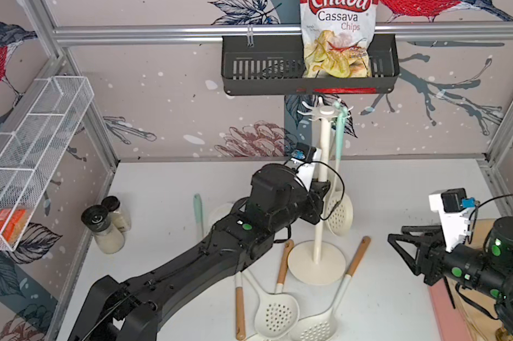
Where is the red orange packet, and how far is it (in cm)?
(10, 223), 66.5 cm
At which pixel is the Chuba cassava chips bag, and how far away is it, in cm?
(339, 5), 83.0 cm
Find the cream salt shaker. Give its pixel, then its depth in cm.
(121, 222), 102.7 cm
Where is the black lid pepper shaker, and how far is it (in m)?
(95, 217), 0.957 m
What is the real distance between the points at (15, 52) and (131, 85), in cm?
29.0
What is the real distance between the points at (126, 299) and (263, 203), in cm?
24.7
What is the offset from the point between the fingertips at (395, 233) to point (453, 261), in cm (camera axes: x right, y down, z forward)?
6.0, 3.2, -9.5
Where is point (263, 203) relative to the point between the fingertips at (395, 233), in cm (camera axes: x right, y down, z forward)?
-22.8, -5.6, -6.5
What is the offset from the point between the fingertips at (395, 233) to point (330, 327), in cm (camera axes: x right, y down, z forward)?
-9.2, 22.6, 17.9
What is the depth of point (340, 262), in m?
0.97
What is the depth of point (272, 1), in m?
0.93
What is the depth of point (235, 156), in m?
1.28
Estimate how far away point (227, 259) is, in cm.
57.4
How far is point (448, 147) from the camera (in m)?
1.26
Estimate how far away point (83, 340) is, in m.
0.47
